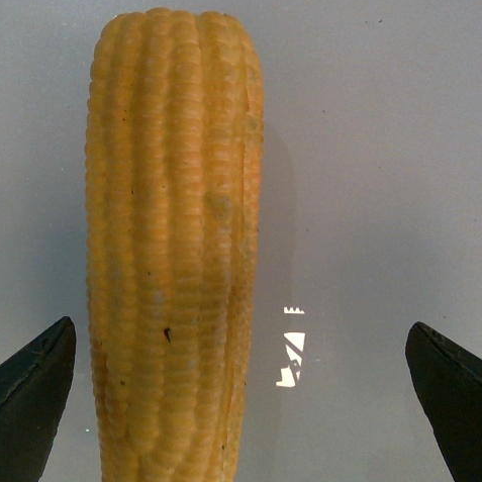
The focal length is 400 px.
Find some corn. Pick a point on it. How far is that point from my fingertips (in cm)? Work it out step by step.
Where the fingertips would meet: pixel (239, 334), depth ≈ 10.0 cm
Corn: pixel (172, 250), depth ≈ 9.7 cm
Ahead = object depth - fingertip depth = 9.7 - 10.0 = -0.3 cm
Right of the fingertips ≈ -1.6 cm
Down from the fingertips ≈ -2.1 cm
Straight-line distance = √(ahead² + right² + down²) = √((-0.3)² + (-1.6)² + (-2.1)²) = 2.7 cm
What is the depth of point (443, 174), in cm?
14.7
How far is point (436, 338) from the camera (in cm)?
9.2
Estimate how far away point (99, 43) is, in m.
0.10
